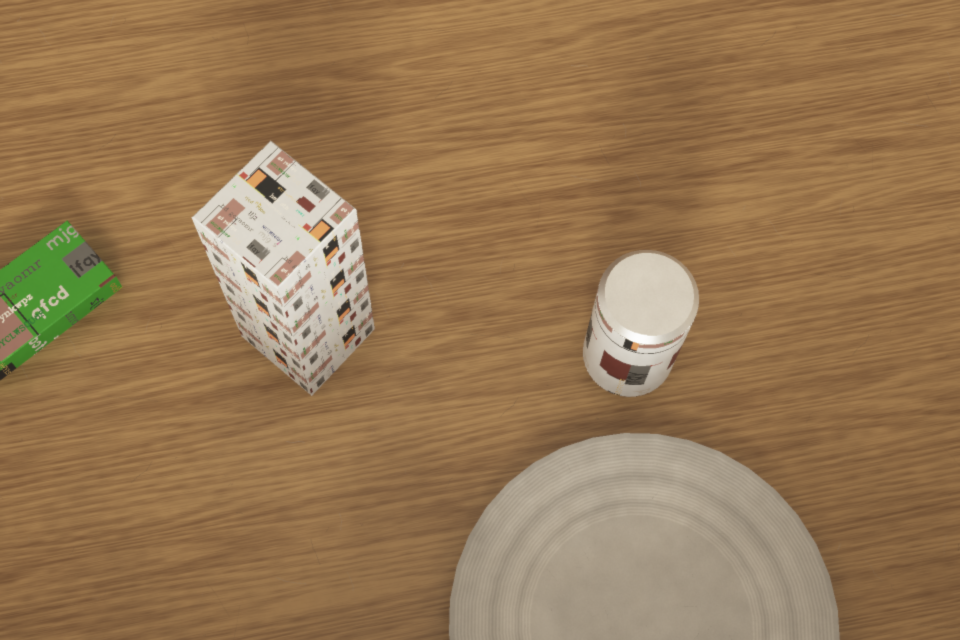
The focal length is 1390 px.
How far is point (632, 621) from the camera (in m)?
0.947
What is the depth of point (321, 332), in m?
0.926
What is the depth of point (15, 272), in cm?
100.8
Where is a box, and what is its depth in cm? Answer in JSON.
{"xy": [289, 265], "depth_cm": 81.3}
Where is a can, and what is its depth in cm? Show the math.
Location: (639, 322)
Endpoints: (594, 302), (682, 343)
Span in the image = sqrt((682 - 594)**2 + (343 - 302)**2) = 97 px
Physical span ~ 6.3 cm
Depth = focal length * physical span / span in the image = 1390 * 6.3 / 97 = 90.3 cm
